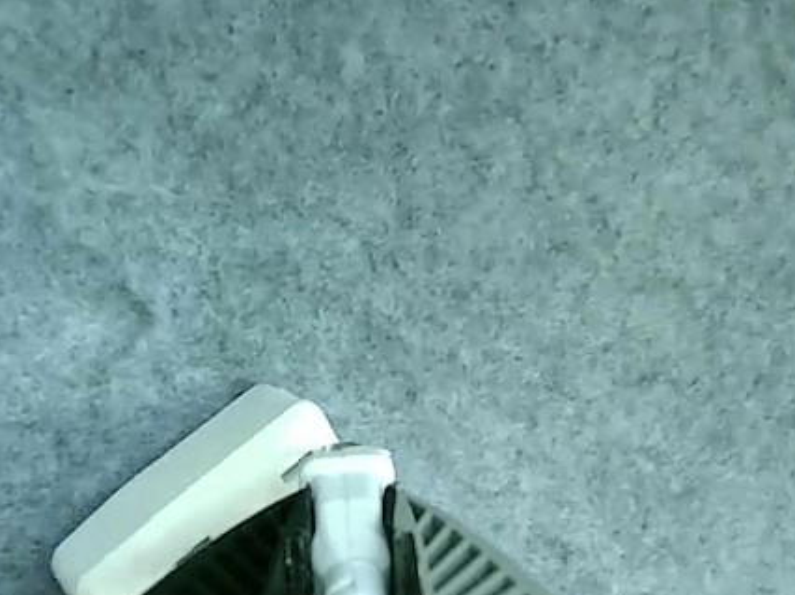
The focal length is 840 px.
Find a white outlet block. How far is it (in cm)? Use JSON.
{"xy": [178, 513], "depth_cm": 13.3}
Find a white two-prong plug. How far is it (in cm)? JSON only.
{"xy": [353, 569], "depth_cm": 12.1}
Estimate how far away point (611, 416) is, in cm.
16.6
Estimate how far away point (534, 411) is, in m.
0.161
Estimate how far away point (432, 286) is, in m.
0.148
